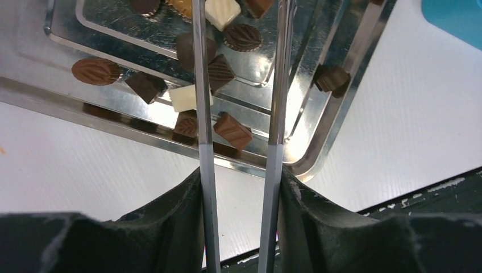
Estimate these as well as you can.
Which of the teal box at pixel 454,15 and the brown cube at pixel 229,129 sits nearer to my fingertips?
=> The closer one is the brown cube.
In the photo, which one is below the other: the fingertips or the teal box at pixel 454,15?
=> The fingertips appear below the teal box at pixel 454,15 in the photo.
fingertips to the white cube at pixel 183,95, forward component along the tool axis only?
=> 8.7 centimetres or so.
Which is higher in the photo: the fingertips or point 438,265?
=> The fingertips are higher in the photo.
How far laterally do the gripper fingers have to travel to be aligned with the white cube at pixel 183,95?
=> 5.2 centimetres left, more or less.
